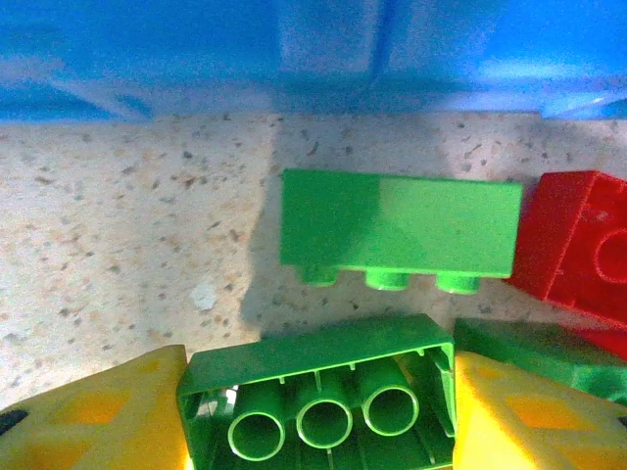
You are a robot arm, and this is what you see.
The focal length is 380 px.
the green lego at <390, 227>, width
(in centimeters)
Probably around 2.4 cm.
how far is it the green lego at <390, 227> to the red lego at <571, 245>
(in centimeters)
approx 4.7 cm
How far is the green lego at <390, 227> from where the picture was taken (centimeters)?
7.5 cm.
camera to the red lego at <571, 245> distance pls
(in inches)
3.5 in from the camera.
